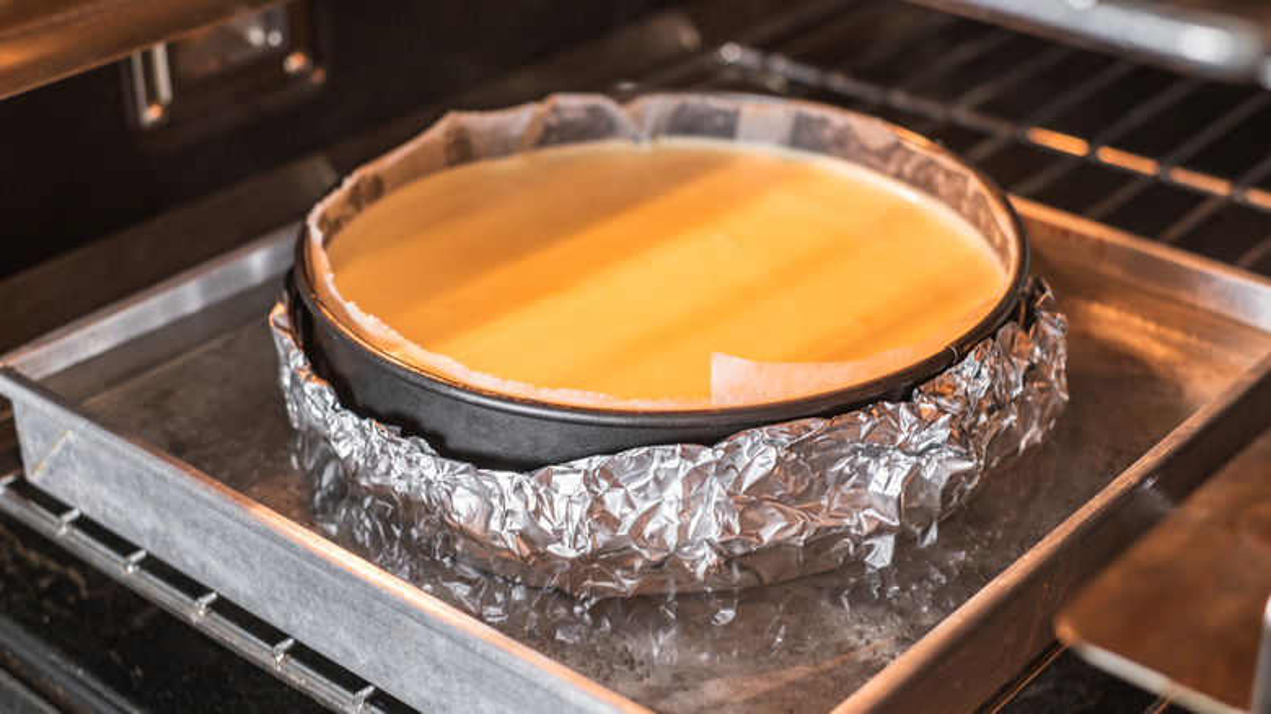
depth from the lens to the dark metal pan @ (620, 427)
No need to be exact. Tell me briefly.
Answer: I'd estimate 73 centimeters.
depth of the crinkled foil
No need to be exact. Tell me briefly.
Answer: I'd estimate 74 centimeters.
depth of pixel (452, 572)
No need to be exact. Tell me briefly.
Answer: I'd estimate 78 centimeters.
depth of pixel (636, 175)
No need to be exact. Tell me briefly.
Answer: I'd estimate 97 centimeters.
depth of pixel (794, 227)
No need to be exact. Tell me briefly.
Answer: I'd estimate 93 centimeters.
